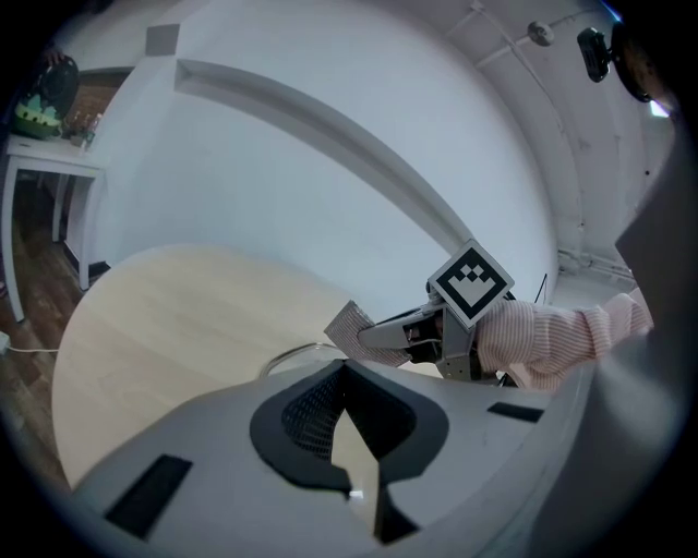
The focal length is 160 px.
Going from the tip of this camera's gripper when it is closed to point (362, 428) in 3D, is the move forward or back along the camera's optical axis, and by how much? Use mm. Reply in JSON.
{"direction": "back", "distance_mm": 34}

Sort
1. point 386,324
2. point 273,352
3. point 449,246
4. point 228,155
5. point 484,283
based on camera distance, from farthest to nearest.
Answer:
point 449,246, point 228,155, point 273,352, point 386,324, point 484,283

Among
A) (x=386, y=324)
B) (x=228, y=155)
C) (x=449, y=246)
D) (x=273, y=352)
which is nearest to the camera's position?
(x=386, y=324)

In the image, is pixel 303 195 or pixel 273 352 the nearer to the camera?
pixel 273 352

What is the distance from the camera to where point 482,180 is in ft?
2.73

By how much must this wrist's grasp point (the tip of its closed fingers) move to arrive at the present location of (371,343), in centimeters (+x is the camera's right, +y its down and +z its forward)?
(2.6, 3.9, 10.3)

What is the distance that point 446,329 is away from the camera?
0.474 feet

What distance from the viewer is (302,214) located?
80.7 centimetres

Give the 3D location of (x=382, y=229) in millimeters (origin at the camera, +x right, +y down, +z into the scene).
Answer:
(208, -272, 923)

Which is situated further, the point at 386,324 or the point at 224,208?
the point at 224,208

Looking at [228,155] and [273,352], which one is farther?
[228,155]

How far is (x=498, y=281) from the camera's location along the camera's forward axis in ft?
0.40

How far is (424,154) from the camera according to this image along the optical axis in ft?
2.32

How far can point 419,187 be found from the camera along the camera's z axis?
0.83 m

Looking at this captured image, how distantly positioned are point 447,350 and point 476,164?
1.29 meters

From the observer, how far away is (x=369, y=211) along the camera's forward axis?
0.88 metres

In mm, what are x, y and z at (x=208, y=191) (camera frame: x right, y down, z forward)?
(-723, -448, 657)

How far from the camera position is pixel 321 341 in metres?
0.34

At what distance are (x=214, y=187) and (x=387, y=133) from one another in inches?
36.39

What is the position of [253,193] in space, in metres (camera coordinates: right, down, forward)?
(-0.473, -0.423, 0.722)

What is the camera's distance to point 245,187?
2.311 ft

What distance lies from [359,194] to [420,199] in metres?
0.40

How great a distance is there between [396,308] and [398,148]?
3.158 ft

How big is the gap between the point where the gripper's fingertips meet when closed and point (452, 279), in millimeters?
111

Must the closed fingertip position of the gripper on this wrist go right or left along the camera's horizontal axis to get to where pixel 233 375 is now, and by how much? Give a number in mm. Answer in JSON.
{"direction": "left", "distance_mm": 145}

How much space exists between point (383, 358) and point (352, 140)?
1.00 meters

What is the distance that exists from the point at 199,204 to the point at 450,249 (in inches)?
63.41
